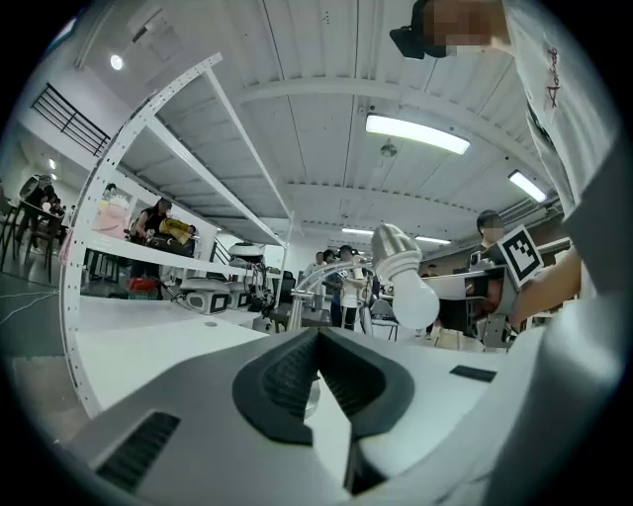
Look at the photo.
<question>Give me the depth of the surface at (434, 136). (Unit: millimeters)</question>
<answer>About 1006 mm.</answer>
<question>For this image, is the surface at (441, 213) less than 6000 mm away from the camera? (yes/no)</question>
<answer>yes</answer>
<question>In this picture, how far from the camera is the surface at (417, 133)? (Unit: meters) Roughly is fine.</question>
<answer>Estimated at 1.05 m.</answer>
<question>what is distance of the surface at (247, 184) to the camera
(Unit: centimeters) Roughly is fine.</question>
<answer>It's 130 cm away.</answer>
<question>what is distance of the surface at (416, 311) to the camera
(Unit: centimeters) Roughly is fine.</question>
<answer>Approximately 12 cm.</answer>
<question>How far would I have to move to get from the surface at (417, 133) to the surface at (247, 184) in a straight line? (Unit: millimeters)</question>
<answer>I'd say 1735 mm.</answer>
